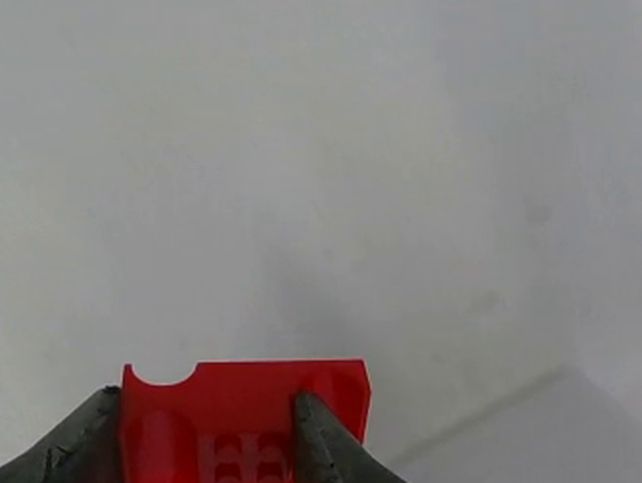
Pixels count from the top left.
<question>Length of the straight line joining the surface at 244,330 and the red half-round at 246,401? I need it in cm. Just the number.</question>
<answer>13.4</answer>
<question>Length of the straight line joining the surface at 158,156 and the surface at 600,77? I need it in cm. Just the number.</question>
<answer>15.0</answer>
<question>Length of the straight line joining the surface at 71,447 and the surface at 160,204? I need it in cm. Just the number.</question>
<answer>15.1</answer>
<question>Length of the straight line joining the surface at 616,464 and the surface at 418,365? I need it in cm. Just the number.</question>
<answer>7.6</answer>
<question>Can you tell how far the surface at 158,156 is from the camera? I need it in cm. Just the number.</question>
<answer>24.2</answer>
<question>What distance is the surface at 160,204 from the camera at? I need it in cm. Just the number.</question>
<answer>24.8</answer>
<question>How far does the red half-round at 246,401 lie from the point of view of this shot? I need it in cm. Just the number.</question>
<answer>13.8</answer>
